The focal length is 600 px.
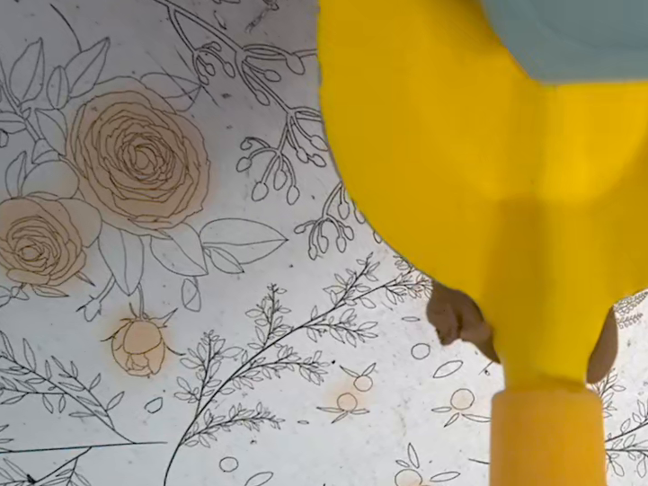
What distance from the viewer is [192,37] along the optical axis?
0.206 metres

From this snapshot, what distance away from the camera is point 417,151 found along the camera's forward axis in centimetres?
9.9

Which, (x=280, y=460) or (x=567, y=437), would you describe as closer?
(x=567, y=437)

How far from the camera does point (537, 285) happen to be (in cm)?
8.9

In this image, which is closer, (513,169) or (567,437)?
(567,437)

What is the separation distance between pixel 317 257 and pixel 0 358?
106mm

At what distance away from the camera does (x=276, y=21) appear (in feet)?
0.656

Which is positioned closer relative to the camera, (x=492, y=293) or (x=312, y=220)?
(x=492, y=293)

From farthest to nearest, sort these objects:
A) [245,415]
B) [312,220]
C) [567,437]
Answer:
[245,415] > [312,220] > [567,437]

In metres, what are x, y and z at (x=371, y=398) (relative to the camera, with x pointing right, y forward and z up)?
(0.017, 0.220, -0.052)

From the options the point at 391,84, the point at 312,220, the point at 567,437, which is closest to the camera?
the point at 567,437

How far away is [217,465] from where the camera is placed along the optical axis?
237 millimetres

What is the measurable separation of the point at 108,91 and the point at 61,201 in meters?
0.035

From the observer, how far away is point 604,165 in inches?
3.73

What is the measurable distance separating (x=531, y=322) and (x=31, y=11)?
177 mm

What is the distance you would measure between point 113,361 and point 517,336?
0.575ft

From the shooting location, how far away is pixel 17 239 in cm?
23.0

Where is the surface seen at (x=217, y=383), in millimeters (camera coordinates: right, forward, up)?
(-33, 229, -46)

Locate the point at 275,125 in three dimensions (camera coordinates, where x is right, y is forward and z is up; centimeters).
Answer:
(-1.1, 20.6, 3.2)

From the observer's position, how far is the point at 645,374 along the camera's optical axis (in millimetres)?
196

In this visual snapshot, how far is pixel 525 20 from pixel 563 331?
0.041m

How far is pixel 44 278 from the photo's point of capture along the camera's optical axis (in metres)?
0.232
